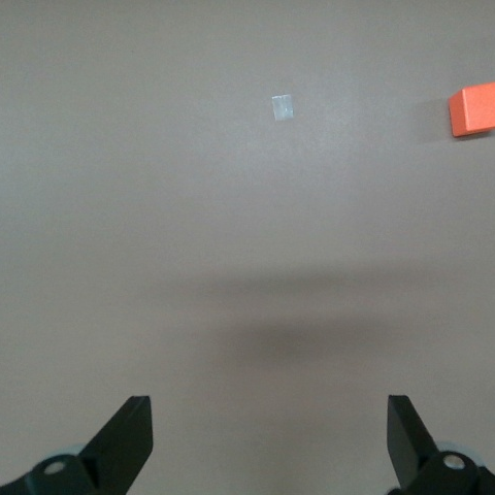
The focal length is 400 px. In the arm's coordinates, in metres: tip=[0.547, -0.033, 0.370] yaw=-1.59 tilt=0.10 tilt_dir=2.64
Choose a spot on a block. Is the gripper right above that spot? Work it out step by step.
Block: at (480, 107)
Where the gripper would land: (301, 248)
Offset right in the picture ≈ 0.207 m
Offset up in the picture ≈ 0.167 m
Picture right, in the arm's axes = (cos(yaw), sin(yaw)) = (cos(-1.59), sin(-1.59)) = (-0.019, -1.000)
Picture up, in the arm's axes = (-sin(yaw), cos(yaw)) = (1.000, -0.019)
Move = offset right * picture right + offset up * picture up = 0.207 * (-0.019, -1.000) + 0.167 * (1.000, -0.019) = (0.163, -0.210) m
New position = tip + move = (0.547, -0.033) + (0.163, -0.210) = (0.710, -0.243) m
Length of the move = sqrt(0.163^2 + (-0.210)^2) = 0.266 m
Lined up (within 0.02 m)? 0.266 >= 0.02, so no
